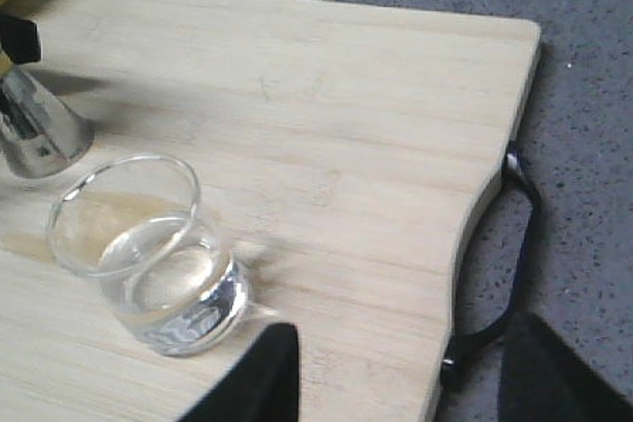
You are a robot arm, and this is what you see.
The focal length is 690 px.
(1) Could you tell me how far to the left or right the jigger at column 41, row 136 is from the fingers (millimeters)? Leave out the unit. Positive means right.
Solution: -159
